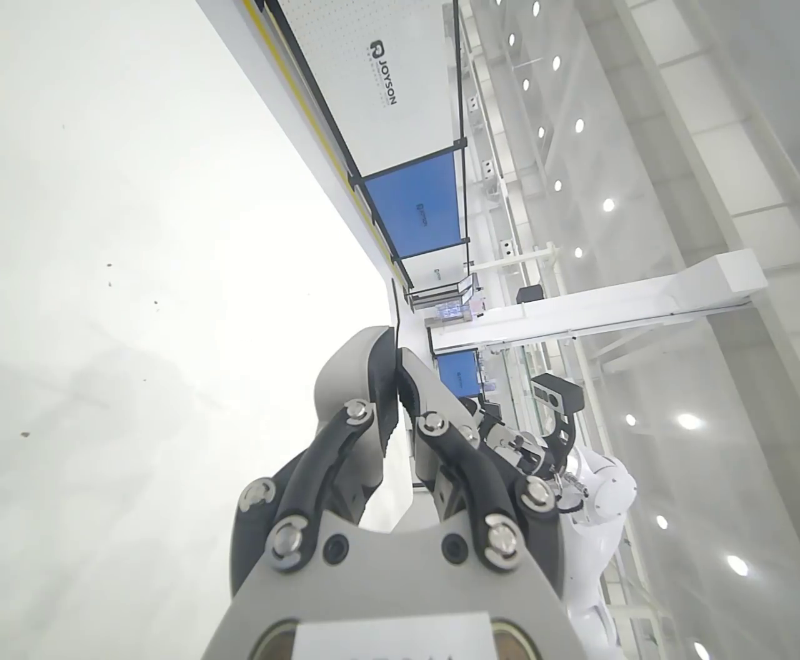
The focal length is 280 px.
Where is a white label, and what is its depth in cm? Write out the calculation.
Position in the image: (442, 635)
Edge pixels: (295, 636), (492, 636)
Size in the image = 492 - 295 = 197 px
Physical size: about 3.7 cm
Distance from the camera = focal length * physical size / size in the image = 280 * 3.7 / 197 = 5.3 cm
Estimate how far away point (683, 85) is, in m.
2.523
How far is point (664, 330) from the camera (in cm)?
340.8
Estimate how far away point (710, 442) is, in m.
2.943
